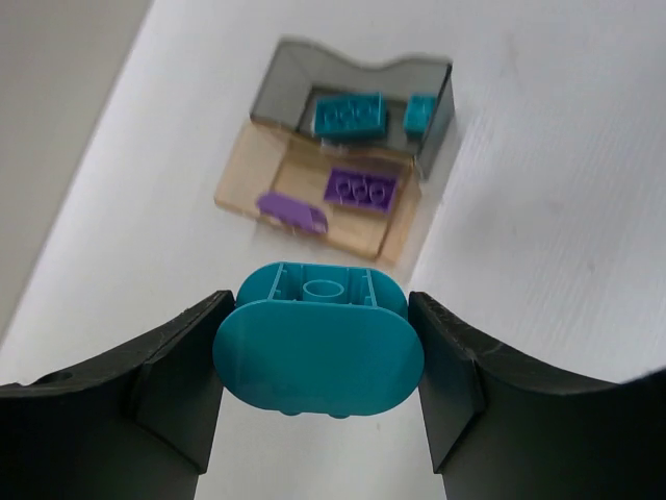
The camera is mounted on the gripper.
How far should the jaws open to grab the teal brick?
a: 9.5 inches
b: 3.7 inches
c: 5.9 inches
d: 2.3 inches
d

Which of the teal brick and the amber bin is at the front, depth-wise?
a: the teal brick
b: the amber bin
a

